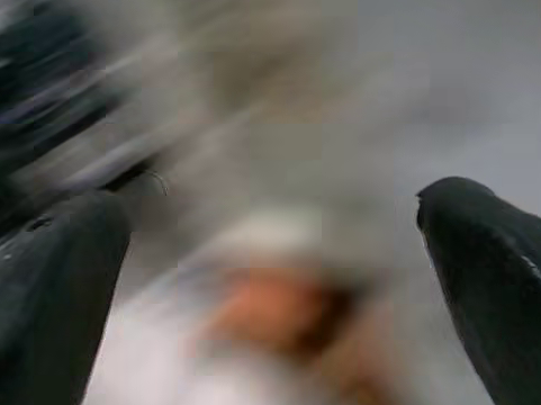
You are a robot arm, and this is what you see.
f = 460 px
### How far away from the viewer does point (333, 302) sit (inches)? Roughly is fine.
37 in

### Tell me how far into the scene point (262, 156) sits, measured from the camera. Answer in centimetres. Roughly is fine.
84 cm

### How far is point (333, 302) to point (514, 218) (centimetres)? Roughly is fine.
90 cm

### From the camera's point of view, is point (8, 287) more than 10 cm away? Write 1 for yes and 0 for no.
0

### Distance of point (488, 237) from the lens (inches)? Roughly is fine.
3 in

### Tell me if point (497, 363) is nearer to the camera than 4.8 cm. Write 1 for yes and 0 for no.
0

